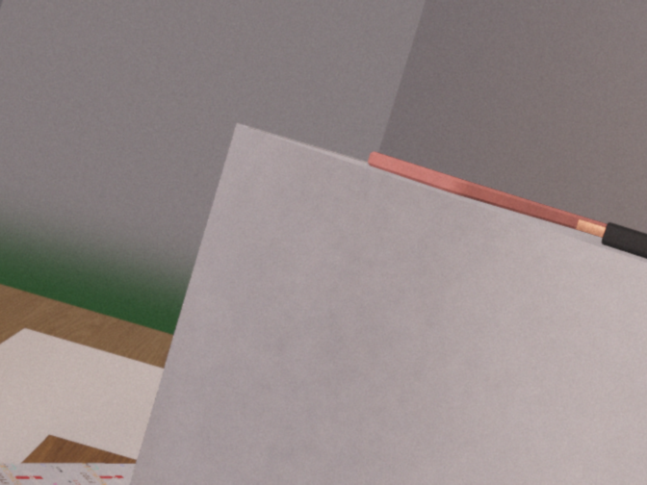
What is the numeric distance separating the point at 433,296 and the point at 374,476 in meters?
0.082

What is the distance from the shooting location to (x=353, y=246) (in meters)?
0.462

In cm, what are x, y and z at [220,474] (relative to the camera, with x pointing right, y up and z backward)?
(-5.2, -11.8, -51.1)

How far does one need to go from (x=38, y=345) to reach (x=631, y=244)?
2.803 ft

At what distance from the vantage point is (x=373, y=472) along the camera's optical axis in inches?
16.84

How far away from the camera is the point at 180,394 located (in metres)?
0.552

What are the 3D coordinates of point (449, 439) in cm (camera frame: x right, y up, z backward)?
(5.0, -7.8, -39.8)

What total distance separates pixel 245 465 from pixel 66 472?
35.6 centimetres

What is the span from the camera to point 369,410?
436 millimetres

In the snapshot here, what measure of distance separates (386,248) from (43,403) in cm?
59.6

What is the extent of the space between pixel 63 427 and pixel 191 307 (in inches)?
15.63

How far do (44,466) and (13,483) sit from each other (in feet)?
0.159

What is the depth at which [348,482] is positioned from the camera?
0.439 m

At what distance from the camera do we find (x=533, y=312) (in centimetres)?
37.6

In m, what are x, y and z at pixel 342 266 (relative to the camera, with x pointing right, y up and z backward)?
(0.009, -0.011, -0.466)

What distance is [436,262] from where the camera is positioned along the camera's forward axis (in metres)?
0.420

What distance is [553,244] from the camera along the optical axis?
14.74 inches

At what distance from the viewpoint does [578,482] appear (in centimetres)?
34.9
